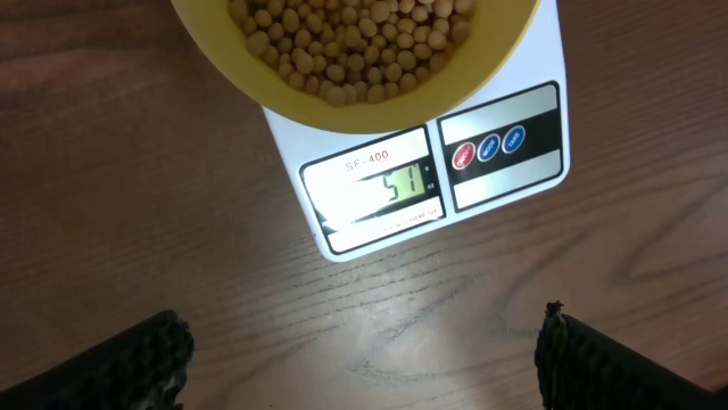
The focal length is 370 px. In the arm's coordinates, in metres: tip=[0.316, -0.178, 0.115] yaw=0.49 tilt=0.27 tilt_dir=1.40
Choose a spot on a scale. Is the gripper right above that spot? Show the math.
Scale: pixel (388, 186)
Spot straight below the gripper: (331, 222)
Error right in the picture ~ 0.030 m
Error up in the picture ~ 0.019 m
Picture right, in the arm's axes = (cos(yaw), sin(yaw)) = (cos(0.49), sin(0.49)) = (0.882, 0.471)
Picture up, in the arm's axes = (-sin(yaw), cos(yaw)) = (-0.471, 0.882)
Move = error right * picture right + error up * picture up = 0.030 * (0.882, 0.471) + 0.019 * (-0.471, 0.882) = (0.018, 0.031) m
Target = tip + move = (0.316, -0.178) + (0.018, 0.031) = (0.334, -0.147) m
Length of the move = sqrt(0.018**2 + 0.031**2) = 0.036 m
Lined up (within 0.02 m)? 0.036 >= 0.02, so no
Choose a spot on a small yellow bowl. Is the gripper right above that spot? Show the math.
Small yellow bowl: pixel (502, 17)
Spot straight below the gripper: (331, 222)
Error right in the picture ~ 0.056 m
Error up in the picture ~ 0.089 m
Picture right, in the arm's axes = (cos(yaw), sin(yaw)) = (cos(0.49), sin(0.49)) = (0.882, 0.471)
Picture up, in the arm's axes = (-sin(yaw), cos(yaw)) = (-0.471, 0.882)
Move = error right * picture right + error up * picture up = 0.056 * (0.882, 0.471) + 0.089 * (-0.471, 0.882) = (0.007, 0.105) m
Target = tip + move = (0.316, -0.178) + (0.007, 0.105) = (0.323, -0.073) m
Length of the move = sqrt(0.007**2 + 0.105**2) = 0.105 m
Lined up (within 0.02 m)? 0.105 >= 0.02, so no
